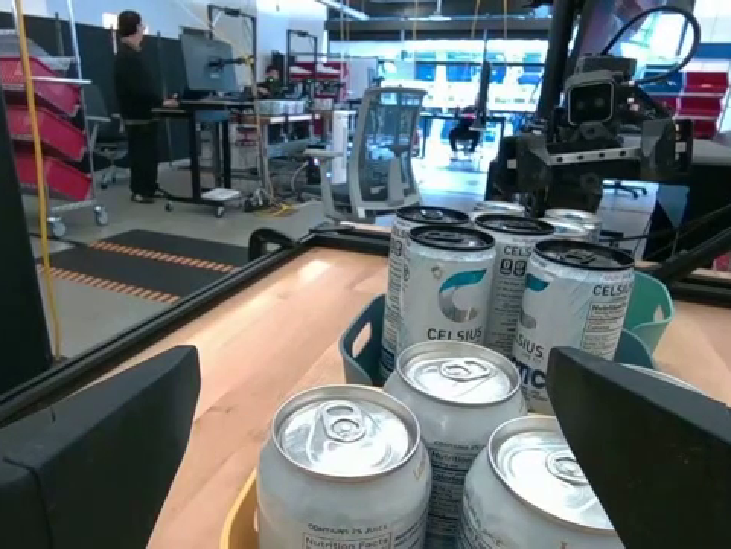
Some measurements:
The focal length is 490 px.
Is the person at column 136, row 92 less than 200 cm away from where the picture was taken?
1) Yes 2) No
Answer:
2
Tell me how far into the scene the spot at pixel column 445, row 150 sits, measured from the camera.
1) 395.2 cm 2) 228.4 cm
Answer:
1
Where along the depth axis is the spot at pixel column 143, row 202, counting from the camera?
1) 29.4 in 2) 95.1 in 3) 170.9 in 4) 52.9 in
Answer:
3
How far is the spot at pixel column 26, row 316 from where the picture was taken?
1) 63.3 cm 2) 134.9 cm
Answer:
2
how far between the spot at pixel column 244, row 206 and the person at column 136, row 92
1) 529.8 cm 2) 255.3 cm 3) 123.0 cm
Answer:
3
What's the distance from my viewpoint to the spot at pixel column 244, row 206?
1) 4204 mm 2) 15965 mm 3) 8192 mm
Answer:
1
